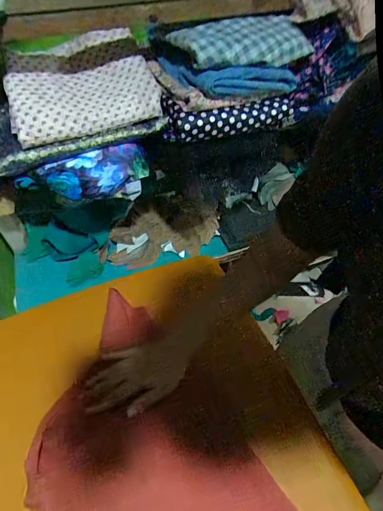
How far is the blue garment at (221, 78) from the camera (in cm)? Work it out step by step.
Edges: (161, 67), (297, 79)
Physical size: about 24.8 cm
Apparent size = sqrt((297 - 161)^2 + (79 - 67)^2) = 137 px
Focal length: about 330 px
Distance = focal length * physical size / apparent size = 330 * 24.8 / 137 = 59.7 cm
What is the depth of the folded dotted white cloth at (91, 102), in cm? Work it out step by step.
Edges: (10, 114), (161, 88)
Physical size: about 26.4 cm
Apparent size = sqrt((161 - 10)^2 + (114 - 88)^2) = 153 px
Distance = focal length * physical size / apparent size = 330 * 26.4 / 153 = 56.9 cm
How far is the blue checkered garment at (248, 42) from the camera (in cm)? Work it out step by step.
Edges: (167, 42), (305, 36)
Physical size: about 23.4 cm
Apparent size = sqrt((305 - 167)^2 + (42 - 36)^2) = 138 px
Distance = focal length * physical size / apparent size = 330 * 23.4 / 138 = 56.0 cm
